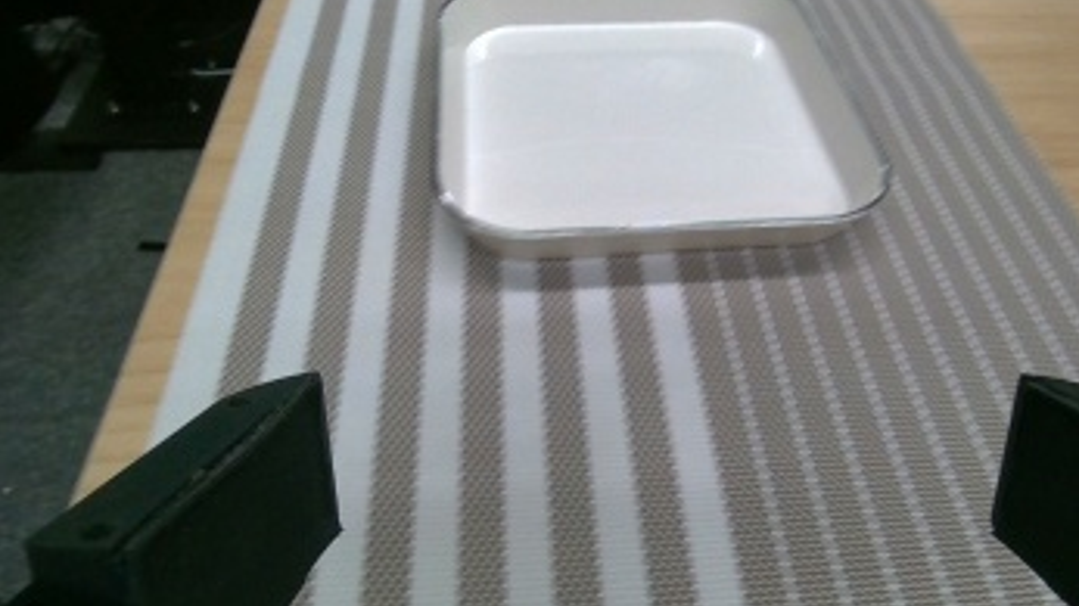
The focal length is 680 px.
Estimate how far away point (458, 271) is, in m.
0.214
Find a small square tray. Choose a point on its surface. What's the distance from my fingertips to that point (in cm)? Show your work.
Where the fingertips would meet: pixel (660, 402), depth ≈ 11.4 cm
Small square tray: pixel (654, 132), depth ≈ 25.7 cm
Ahead = object depth - fingertip depth = 25.7 - 11.4 = 14.3 cm
Right of the fingertips ≈ 1.0 cm
Down from the fingertips ≈ -9.4 cm
Straight-line distance = √(ahead² + right² + down²) = √(14.3² + 1.0² + (-9.4)²) = 17.1 cm
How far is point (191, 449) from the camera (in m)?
0.066
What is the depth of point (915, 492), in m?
0.178
